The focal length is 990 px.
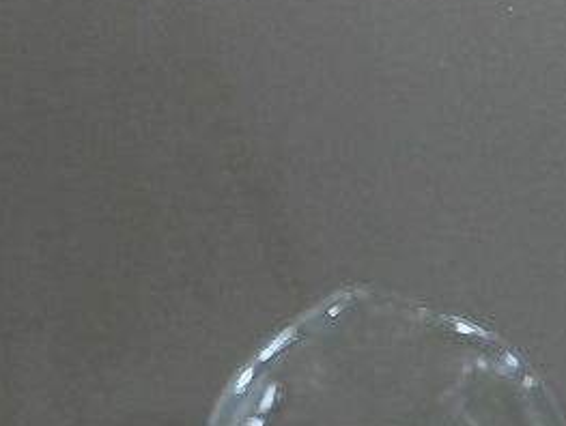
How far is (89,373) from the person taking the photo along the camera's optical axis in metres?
0.213

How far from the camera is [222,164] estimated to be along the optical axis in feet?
0.797

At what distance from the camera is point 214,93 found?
0.256m

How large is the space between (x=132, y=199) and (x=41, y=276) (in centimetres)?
2.7

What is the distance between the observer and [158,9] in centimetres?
27.5

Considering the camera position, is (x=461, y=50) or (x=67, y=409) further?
(x=461, y=50)

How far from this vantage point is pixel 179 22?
272mm

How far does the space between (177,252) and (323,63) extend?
6.8cm

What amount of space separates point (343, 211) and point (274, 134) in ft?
0.094

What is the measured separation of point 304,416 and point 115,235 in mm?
81

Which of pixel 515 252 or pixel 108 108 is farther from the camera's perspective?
pixel 108 108

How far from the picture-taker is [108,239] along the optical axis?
9.11 inches

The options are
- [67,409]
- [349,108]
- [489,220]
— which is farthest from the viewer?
[349,108]

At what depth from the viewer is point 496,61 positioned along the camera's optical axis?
260 mm

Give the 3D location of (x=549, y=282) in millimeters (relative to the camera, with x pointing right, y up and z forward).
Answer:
(59, -15, 221)

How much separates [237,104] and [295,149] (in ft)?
0.070

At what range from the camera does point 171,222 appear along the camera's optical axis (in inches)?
9.20

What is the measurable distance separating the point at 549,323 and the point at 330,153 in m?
0.066

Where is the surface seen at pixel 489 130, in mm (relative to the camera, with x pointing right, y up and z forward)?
(52, 21, 246)

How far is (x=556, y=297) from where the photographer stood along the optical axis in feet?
0.718

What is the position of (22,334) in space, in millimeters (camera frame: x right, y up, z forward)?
(-55, -25, 219)

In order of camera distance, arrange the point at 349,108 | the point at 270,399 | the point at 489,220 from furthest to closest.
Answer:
the point at 349,108 → the point at 489,220 → the point at 270,399

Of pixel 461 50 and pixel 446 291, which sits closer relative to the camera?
pixel 446 291
